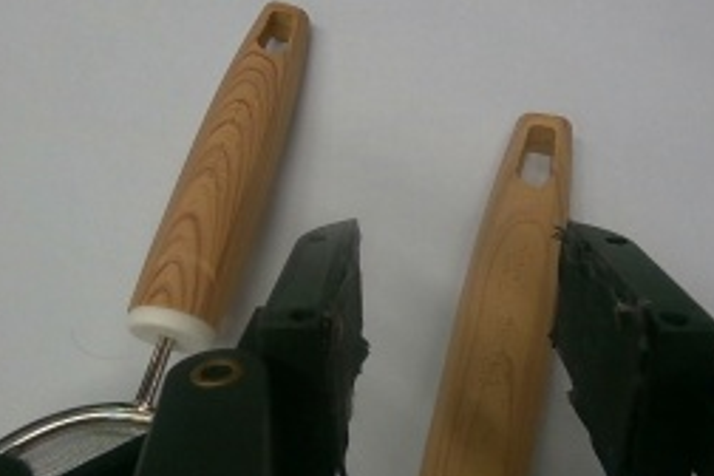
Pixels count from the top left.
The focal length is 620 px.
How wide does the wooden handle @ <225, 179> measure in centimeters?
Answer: roughly 2.2 centimetres
